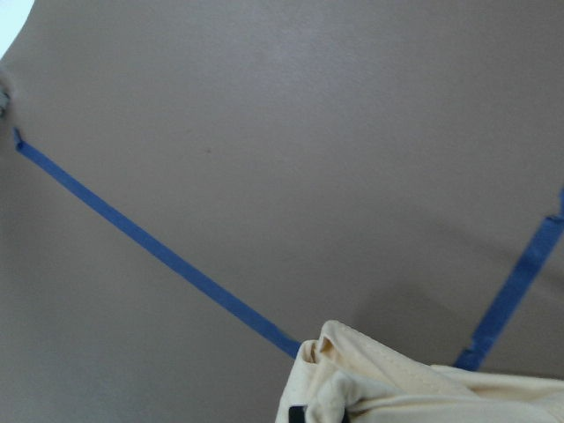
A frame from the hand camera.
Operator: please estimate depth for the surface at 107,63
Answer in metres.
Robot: 0.304
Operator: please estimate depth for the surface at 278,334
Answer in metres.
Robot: 0.238
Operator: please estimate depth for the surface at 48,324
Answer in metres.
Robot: 0.307
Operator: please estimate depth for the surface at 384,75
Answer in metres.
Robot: 0.223
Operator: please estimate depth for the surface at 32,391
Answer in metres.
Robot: 0.308
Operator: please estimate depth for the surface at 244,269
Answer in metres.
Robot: 0.249
